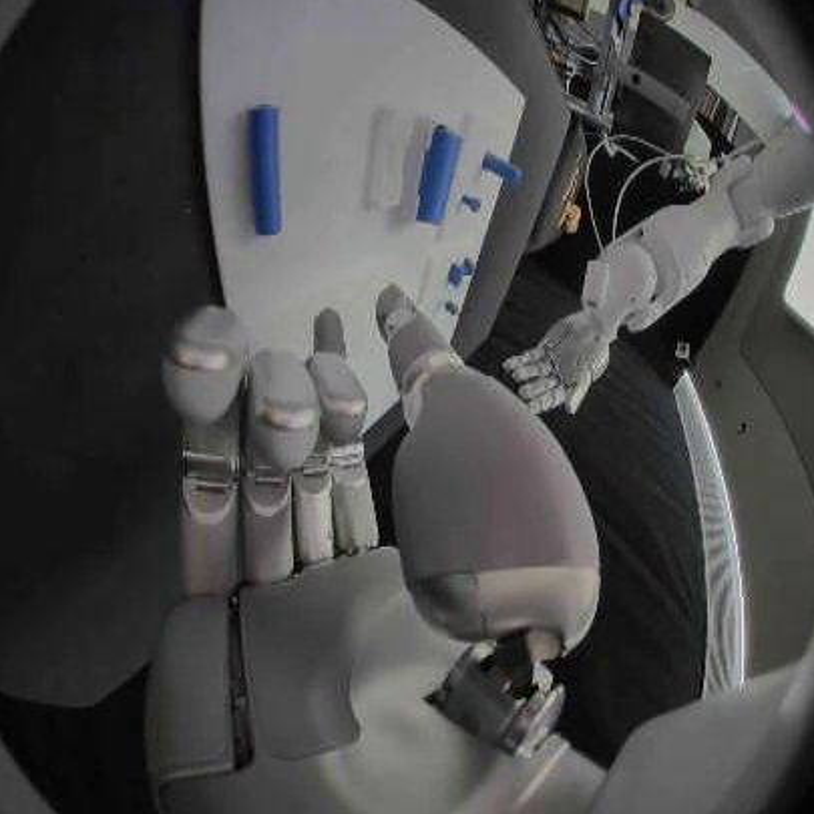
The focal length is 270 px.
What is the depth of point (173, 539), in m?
0.192
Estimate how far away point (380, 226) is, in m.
0.197
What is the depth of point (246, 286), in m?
0.144
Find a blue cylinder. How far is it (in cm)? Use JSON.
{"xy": [445, 145], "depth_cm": 15.4}
